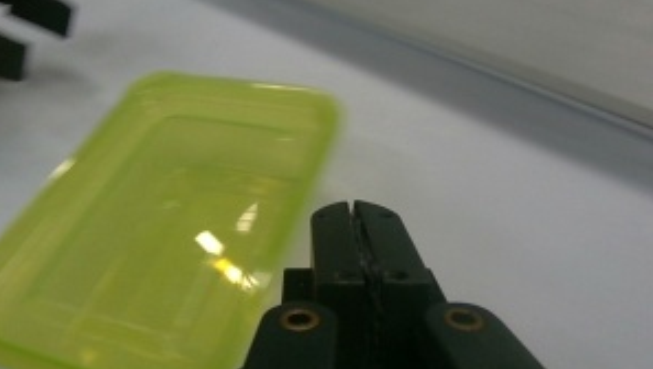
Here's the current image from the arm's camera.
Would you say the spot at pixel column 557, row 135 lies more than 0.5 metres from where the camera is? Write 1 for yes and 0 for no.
0
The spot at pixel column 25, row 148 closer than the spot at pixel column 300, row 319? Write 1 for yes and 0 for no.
0
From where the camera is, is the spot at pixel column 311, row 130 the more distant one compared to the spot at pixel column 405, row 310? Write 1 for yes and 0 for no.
1
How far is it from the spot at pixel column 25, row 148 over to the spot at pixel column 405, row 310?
0.30 metres
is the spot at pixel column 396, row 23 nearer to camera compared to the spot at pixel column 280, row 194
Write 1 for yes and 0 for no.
0
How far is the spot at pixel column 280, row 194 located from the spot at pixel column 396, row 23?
0.16 metres
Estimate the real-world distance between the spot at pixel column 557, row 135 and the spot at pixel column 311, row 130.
0.13 metres
